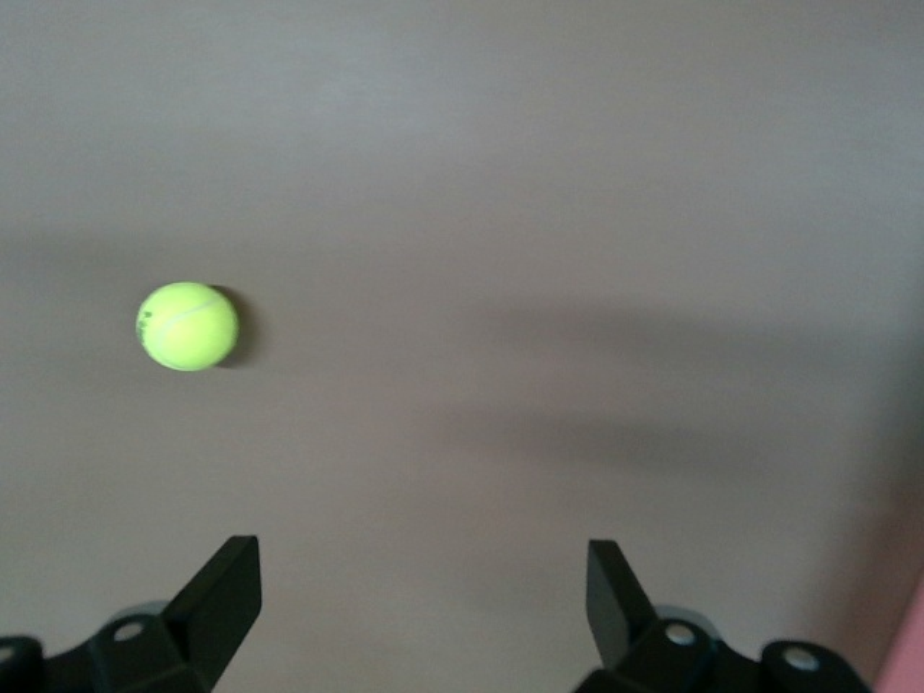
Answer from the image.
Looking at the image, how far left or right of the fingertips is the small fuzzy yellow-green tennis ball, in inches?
7.2 inches left.
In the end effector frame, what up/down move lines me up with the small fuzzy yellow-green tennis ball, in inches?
Just 2.0 inches up.
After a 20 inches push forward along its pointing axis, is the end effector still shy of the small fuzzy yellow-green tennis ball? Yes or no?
No
